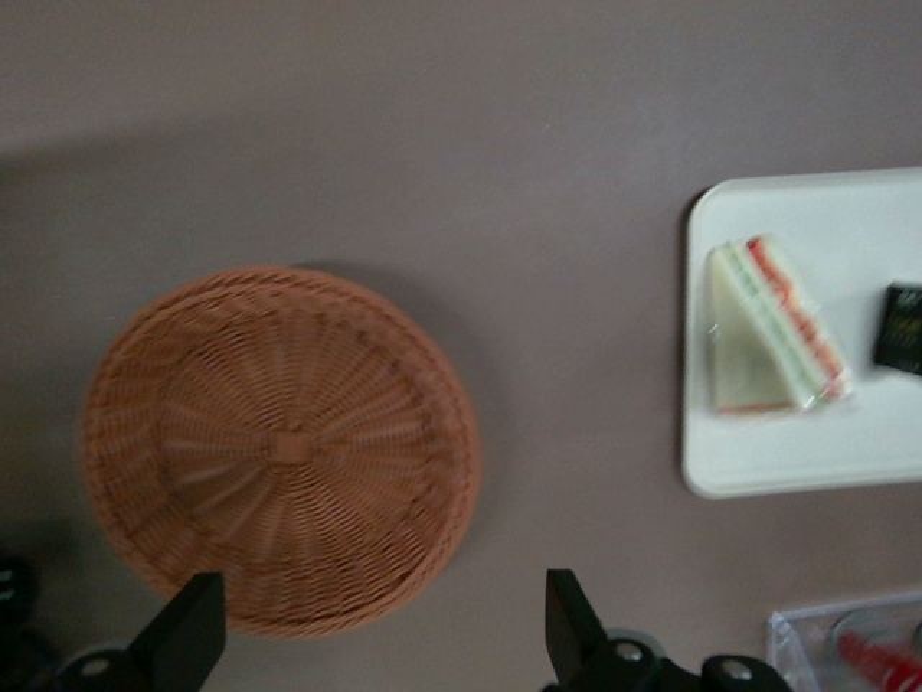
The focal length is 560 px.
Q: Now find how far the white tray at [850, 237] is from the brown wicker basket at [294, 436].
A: Approx. 483 millimeters.
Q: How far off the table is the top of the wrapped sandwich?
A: Approx. 107 millimeters.
